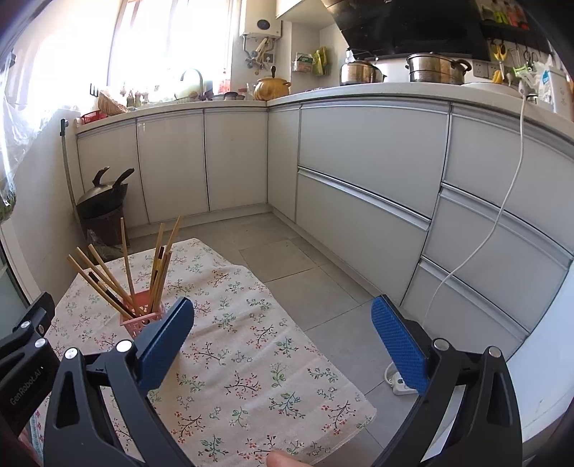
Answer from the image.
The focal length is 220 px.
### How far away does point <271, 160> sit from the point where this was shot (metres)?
1.320 metres

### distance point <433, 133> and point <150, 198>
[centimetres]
136.7 centimetres

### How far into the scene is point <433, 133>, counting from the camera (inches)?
16.9 inches

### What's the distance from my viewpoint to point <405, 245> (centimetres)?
60.2 centimetres

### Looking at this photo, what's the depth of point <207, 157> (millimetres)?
1192 millimetres

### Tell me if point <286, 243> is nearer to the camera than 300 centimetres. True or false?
true

